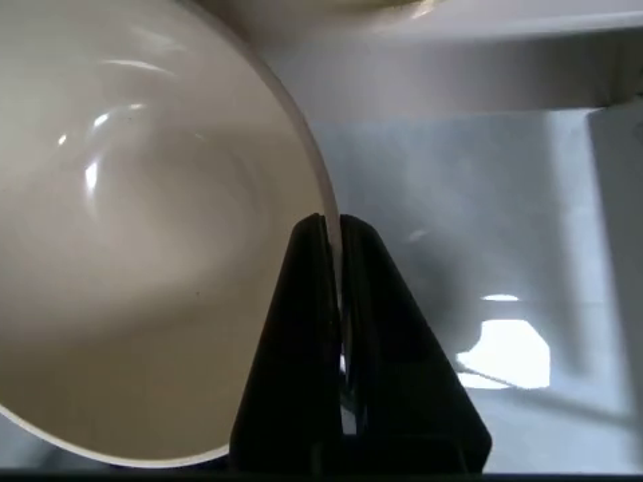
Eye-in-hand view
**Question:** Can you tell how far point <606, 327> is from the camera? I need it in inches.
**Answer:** 23.8 inches

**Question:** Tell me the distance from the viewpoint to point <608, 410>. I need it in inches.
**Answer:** 24.4 inches

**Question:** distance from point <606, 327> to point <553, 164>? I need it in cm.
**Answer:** 23.4 centimeters

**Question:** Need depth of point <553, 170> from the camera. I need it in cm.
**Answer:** 57.4 centimeters

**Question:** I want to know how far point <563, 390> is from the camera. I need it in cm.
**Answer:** 62.3 centimeters

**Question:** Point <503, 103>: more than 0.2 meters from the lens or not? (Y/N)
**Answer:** Y

